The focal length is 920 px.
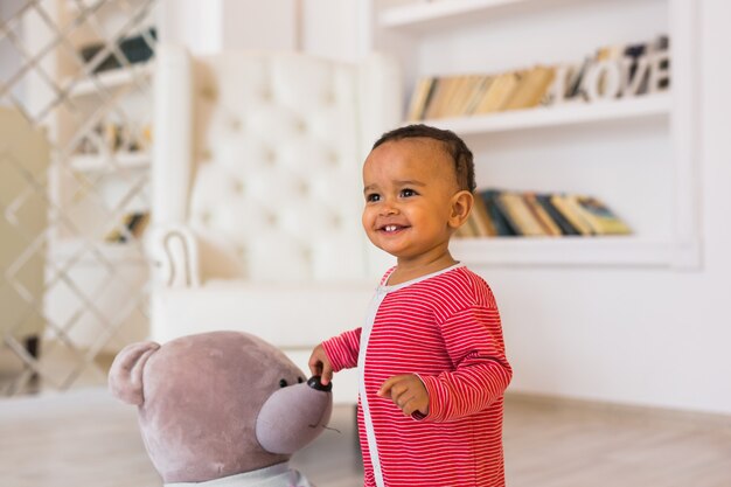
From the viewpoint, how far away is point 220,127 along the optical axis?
2.73m

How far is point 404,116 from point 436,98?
0.19 m

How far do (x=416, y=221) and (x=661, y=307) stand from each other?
2.00 meters

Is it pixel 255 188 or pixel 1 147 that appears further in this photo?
pixel 1 147

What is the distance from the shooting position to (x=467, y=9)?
344 centimetres

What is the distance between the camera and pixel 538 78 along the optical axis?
3.29m

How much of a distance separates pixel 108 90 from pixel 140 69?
0.19 meters

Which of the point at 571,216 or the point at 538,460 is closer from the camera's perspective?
the point at 538,460

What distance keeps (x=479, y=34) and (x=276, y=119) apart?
1.24 metres

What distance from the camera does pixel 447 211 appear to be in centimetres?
119

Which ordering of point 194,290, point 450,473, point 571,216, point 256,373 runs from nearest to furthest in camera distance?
1. point 450,473
2. point 256,373
3. point 194,290
4. point 571,216

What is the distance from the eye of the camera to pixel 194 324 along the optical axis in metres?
2.11

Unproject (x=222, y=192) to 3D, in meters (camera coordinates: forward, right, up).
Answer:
(2.69, -0.42, 0.15)

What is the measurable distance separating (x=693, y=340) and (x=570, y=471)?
0.96 m

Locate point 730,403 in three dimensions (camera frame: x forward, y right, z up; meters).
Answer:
(2.78, 1.10, -0.48)

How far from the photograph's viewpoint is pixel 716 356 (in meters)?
2.82

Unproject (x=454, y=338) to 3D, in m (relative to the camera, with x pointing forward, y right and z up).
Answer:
(1.12, 0.11, -0.11)

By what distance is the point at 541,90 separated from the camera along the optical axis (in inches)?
130

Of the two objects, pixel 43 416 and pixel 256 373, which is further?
pixel 43 416

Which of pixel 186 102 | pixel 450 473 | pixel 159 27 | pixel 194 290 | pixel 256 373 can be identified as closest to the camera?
pixel 450 473

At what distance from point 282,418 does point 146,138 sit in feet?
8.99

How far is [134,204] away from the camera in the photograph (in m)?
4.13

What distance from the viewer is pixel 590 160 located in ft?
11.0
